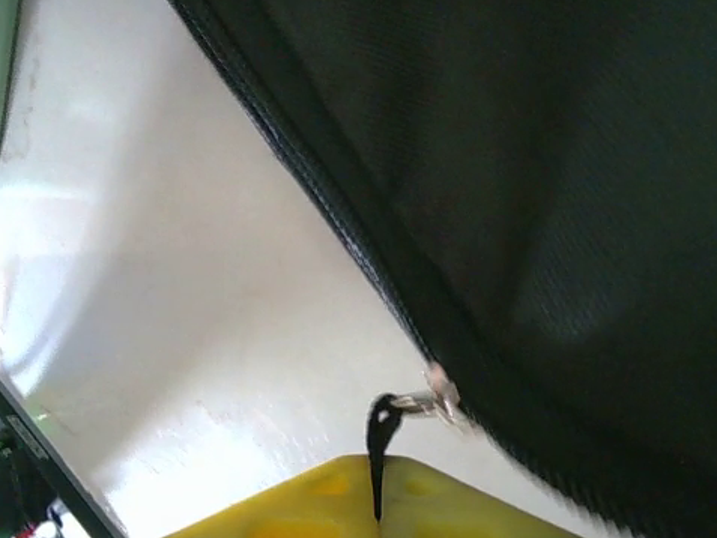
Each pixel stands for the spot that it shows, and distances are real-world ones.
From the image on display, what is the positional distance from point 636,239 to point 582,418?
1.90 inches

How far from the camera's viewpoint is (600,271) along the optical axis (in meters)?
0.151

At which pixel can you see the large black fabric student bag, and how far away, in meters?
[612,169], 0.148 meters

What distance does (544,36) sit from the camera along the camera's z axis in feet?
0.508

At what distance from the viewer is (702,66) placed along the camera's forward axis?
135 mm

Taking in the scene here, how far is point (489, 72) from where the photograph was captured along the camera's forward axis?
166 millimetres

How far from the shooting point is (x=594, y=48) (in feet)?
0.484

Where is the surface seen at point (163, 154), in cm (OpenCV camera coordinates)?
(-8.8, -5.2, 26.7)

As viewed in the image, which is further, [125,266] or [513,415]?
[125,266]

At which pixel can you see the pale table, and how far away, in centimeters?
[193,262], 25.9 centimeters

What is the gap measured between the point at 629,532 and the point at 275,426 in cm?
13.3

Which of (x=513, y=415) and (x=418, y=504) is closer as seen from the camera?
(x=418, y=504)

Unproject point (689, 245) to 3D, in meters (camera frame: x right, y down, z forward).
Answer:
(0.079, -0.006, 0.139)

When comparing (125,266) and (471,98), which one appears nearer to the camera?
(471,98)

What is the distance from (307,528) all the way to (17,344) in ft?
1.205

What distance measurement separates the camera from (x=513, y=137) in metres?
0.163

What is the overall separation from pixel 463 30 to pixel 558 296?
8.0cm

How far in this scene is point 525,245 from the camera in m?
0.163

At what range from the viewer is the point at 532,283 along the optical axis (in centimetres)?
16.2
